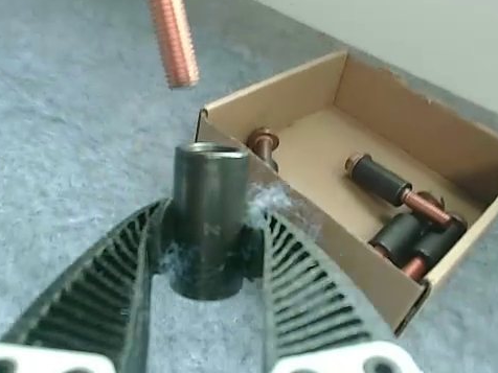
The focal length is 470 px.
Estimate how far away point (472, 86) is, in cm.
43.5
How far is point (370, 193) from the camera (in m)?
0.315
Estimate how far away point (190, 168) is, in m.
0.112
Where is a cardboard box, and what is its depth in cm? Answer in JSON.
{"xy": [335, 107], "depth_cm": 38.9}
